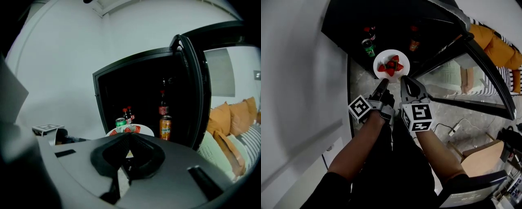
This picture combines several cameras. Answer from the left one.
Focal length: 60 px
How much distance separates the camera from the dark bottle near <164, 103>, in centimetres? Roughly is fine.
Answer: Somewhere near 29 cm.
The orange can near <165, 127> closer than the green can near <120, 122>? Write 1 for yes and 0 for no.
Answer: 1
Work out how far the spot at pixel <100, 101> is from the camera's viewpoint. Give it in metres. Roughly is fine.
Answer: The camera is 0.26 m from the spot at pixel <100, 101>.
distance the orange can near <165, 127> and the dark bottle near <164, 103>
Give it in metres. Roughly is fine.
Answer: Around 0.12 m.
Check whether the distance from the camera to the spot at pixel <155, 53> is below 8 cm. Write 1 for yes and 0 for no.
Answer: 0
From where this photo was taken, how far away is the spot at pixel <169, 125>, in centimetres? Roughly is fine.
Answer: Looks like 23 cm.
